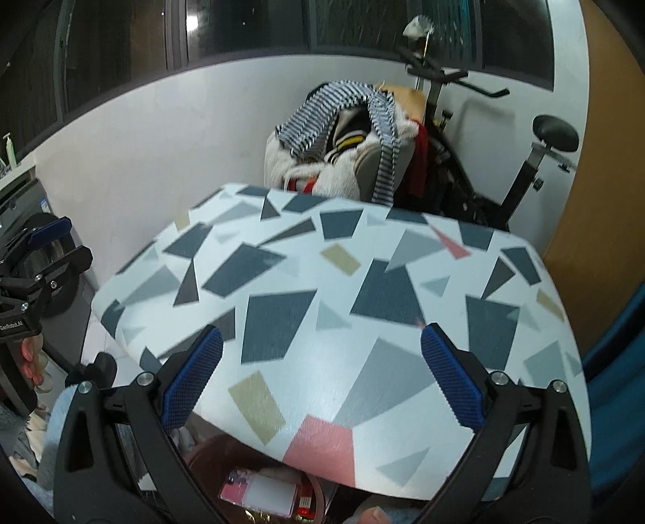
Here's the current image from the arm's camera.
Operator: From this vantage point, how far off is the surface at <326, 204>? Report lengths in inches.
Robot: 25.4 in
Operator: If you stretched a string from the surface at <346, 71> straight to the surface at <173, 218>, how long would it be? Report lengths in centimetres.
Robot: 121.7 cm
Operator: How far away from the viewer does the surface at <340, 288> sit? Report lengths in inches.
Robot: 16.0 in
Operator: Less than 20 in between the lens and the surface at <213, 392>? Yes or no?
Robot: yes
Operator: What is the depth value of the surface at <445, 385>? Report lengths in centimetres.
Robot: 8.4 cm
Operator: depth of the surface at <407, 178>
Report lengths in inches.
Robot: 37.8 in
